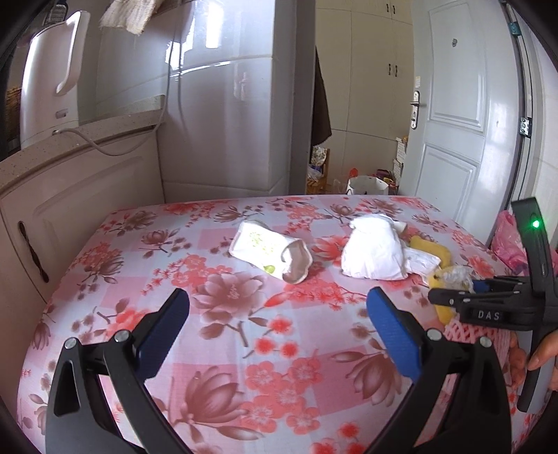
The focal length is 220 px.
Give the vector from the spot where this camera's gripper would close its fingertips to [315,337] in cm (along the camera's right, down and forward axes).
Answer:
(3.4, 6.3, 4.7)

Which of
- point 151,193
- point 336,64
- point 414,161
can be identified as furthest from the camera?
point 336,64

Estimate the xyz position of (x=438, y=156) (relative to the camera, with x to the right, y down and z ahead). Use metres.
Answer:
(0.980, -0.452, 0.989)

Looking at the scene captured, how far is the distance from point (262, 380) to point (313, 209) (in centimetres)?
32.2

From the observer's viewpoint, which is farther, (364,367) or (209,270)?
(209,270)

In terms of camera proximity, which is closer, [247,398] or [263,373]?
[247,398]

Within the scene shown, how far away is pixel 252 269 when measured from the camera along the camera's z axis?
0.256 meters

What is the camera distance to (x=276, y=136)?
458 mm

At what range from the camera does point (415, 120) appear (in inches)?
45.08

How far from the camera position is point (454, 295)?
0.152 metres

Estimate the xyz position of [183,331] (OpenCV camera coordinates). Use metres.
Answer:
(-0.089, 0.096, 0.173)

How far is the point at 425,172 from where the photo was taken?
1140 millimetres

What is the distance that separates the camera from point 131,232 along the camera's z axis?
31.6cm

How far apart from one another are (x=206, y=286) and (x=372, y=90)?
7.328 ft

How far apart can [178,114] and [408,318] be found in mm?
570

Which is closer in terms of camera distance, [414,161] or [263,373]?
[263,373]

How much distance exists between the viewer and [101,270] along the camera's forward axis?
0.226m

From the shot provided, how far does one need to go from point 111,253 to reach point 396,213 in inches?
21.43

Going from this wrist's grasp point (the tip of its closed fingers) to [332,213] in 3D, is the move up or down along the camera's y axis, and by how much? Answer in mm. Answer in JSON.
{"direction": "up", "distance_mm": 65}

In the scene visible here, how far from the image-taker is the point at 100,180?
32.7 centimetres

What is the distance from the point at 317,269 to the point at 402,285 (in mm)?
114

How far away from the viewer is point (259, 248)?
0.246 metres

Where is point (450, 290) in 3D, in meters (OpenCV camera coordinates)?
(0.176, 0.062, 0.162)

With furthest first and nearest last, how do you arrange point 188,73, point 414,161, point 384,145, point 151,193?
point 384,145 → point 414,161 → point 151,193 → point 188,73

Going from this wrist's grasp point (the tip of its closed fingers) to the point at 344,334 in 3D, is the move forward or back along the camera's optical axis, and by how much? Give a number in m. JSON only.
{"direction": "forward", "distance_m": 0.049}

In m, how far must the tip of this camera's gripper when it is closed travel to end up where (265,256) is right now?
0.109

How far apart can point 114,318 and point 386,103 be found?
236.2 centimetres
